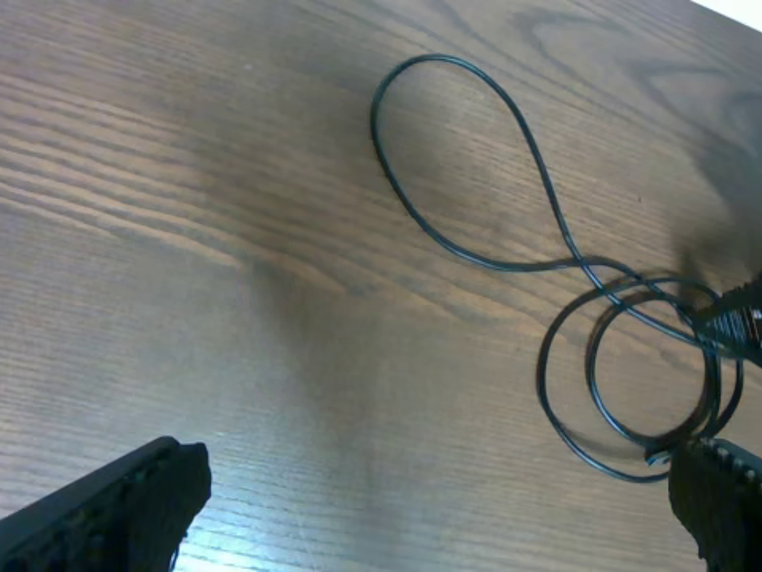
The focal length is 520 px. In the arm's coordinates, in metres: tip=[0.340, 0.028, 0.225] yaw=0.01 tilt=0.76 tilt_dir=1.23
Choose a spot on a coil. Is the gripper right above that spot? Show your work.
Coil: at (648, 390)
Spot straight below the gripper: (322, 433)
Error right in the picture ≈ 0.235 m
Error up in the picture ≈ 0.031 m
Picture right, in the arm's axes = (cos(yaw), sin(yaw)) = (cos(0.01), sin(0.01)) = (1.000, 0.010)
Picture up, in the arm's axes = (-sin(yaw), cos(yaw)) = (-0.010, 1.000)
Move = error right × picture right + error up × picture up = 0.235 × (1.000, 0.010) + 0.031 × (-0.010, 1.000) = (0.235, 0.033) m
Target = tip + move = (0.340, 0.028) + (0.235, 0.033) = (0.575, 0.061) m
Distance to move = √(0.235² + 0.033²) = 0.237 m
Lined up (within 0.02 m)? 0.237 ≥ 0.02, so no
